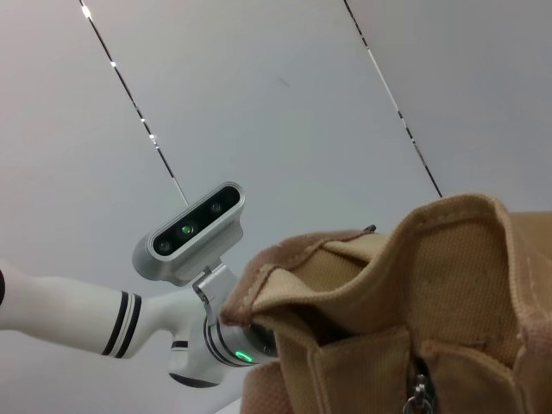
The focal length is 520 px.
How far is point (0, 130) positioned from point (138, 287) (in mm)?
301

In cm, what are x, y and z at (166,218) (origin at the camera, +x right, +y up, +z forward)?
(-18.1, -1.6, 81.8)

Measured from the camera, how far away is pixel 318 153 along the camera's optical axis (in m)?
0.892

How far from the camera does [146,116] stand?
2.672 feet

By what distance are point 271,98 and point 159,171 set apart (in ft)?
0.721

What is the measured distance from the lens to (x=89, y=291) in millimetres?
461

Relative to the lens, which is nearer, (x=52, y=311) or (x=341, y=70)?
(x=52, y=311)

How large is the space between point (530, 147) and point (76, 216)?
685mm

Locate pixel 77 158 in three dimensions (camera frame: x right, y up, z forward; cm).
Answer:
(-30.5, 7.5, 78.5)

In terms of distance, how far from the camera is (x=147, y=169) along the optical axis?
0.812m

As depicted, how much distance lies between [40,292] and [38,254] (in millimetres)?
370

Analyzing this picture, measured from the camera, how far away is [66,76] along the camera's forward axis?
0.784 metres

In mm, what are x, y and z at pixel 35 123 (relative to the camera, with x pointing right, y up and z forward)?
(-359, 124, 771)

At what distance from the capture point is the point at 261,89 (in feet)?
2.845

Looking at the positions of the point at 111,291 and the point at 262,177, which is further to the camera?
the point at 262,177

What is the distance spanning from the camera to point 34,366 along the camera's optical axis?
2.503 ft

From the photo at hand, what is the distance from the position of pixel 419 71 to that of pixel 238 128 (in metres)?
0.315

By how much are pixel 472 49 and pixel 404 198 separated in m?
0.276

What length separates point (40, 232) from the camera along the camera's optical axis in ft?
2.521

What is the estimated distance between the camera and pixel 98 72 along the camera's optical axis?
79.6cm

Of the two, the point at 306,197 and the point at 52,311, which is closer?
the point at 52,311
